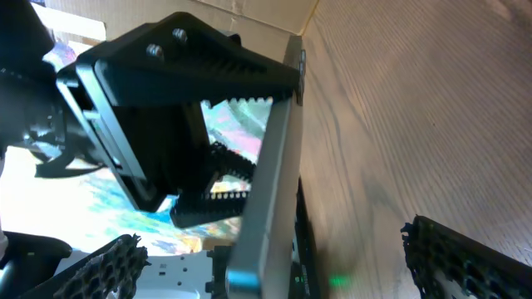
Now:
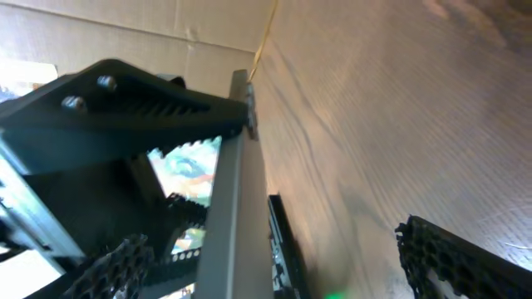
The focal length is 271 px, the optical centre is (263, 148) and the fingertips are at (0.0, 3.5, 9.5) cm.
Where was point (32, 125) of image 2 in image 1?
[124, 65]
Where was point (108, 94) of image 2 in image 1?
[180, 46]
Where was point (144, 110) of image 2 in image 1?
[208, 65]
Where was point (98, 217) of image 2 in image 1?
[158, 151]
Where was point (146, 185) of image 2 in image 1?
[196, 131]
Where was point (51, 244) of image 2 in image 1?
[123, 164]
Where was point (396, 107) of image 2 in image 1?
[436, 104]
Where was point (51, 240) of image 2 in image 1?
[123, 161]
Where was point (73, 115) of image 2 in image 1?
[155, 60]
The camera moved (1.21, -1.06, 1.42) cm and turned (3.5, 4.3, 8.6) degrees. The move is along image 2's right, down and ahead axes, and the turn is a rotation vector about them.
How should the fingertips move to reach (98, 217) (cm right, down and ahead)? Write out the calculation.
Same point in image 1: (158, 151)
Lens distortion: small
With the camera's turn undone = (158, 151) rotated by (-3.5, -4.3, -8.6) degrees = (136, 186)
Disparity in x = 136 - 98 = 38 px
Pixels from centre = 136 - 263 = -127 px
Depth = (focal length × move right - pixels from centre × move ahead) / disparity = (271 × 1.21 - (-127) × 1.42) / 38 = (327.91 - (-180.34)) / 38 = 508.25 / 38 = 13.4 cm
Right of the camera ≈ -8.3 cm
Down from the camera ≈ 3.5 cm
Offset = (right, down, depth) - fingertips = (-8.3, 3.5, 13.4) - (0.0, 3.5, 9.5) = (-8.3, 0.0, 3.9) cm
If I closed now, would that point be between the fingertips? no
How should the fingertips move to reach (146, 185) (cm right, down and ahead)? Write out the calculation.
Same point in image 1: (196, 131)
Lens distortion: small
With the camera's turn undone = (196, 131) rotated by (-3.5, -4.3, -8.6) degrees = (174, 159)
Disparity in x = 174 - 146 = 28 px
Pixels from centre = 174 - 263 = -89 px
Depth = (focal length × move right - pixels from centre × move ahead) / disparity = (271 × 1.21 - (-89) × 1.42) / 28 = (327.91 - (-126.38)) / 28 = 454.29 / 28 = 16.2 cm
Right of the camera = (x - centre x) × depth / focal length = (146 - 263) × 16.2 / 271 = -7.0 cm
Down from the camera = (y - centre y) × depth / focal length = (185 - 148) × 16.2 / 271 = 2.2 cm
Offset = (right, down, depth) - fingertips = (-7.0, 2.2, 16.2) - (0.0, 3.5, 9.5) = (-7.0, -1.3, 6.7) cm
If I closed now, would that point be between the fingertips? no
